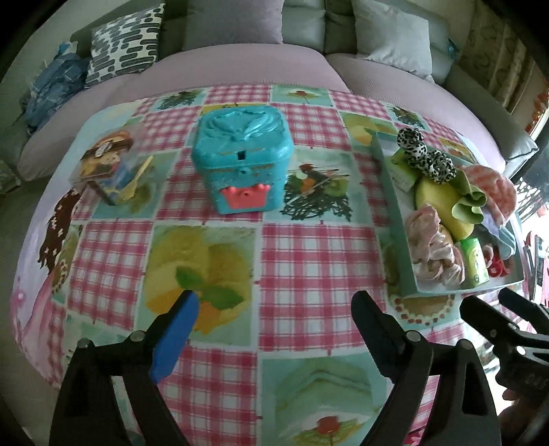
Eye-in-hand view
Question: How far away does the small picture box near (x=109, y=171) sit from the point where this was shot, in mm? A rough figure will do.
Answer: approximately 174 millimeters

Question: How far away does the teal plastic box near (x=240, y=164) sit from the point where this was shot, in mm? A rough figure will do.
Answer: approximately 146 millimeters

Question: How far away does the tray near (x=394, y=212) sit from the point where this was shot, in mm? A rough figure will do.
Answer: approximately 207 millimeters

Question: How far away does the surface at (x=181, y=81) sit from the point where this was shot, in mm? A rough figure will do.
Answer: approximately 396 millimeters

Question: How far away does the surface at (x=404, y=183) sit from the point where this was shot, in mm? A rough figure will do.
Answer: approximately 228 millimeters

